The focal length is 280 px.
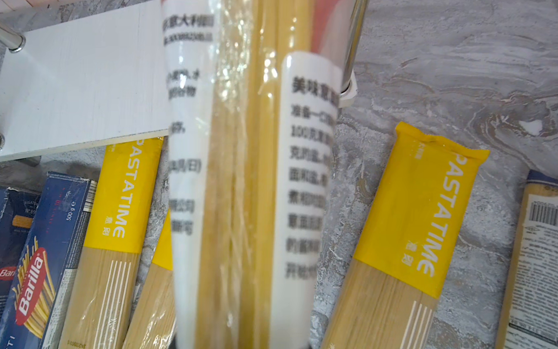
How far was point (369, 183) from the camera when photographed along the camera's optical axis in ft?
1.189

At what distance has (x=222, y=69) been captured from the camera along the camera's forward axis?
0.063m

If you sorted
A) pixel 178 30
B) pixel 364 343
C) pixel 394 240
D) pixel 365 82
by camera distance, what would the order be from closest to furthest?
1. pixel 178 30
2. pixel 364 343
3. pixel 394 240
4. pixel 365 82

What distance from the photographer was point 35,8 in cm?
50.0

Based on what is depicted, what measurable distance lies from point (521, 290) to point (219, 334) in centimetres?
35.0

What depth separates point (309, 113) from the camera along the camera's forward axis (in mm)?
65

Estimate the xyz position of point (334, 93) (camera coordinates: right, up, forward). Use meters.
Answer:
(0.013, 0.019, 0.070)

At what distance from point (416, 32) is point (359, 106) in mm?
130

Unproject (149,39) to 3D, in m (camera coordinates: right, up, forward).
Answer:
(-0.183, 0.177, 0.357)

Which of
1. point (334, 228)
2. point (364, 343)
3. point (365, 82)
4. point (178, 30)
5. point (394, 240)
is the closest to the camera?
point (178, 30)

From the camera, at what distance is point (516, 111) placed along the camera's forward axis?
1.232ft

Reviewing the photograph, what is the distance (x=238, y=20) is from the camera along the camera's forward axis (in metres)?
0.063

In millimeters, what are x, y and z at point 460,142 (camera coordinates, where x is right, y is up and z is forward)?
(212, 38, 368)

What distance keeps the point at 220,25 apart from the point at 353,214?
31.9 cm

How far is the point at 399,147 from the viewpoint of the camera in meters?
0.354

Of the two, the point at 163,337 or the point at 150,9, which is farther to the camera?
the point at 150,9

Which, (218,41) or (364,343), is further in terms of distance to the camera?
(364,343)

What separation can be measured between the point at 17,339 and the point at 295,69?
44.0 cm

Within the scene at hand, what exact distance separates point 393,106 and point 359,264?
19.4 cm

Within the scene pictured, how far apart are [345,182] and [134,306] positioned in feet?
0.986

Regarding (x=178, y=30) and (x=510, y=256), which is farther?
(x=510, y=256)

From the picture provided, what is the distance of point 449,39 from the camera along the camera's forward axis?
404mm

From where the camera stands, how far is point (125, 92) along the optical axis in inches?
13.25
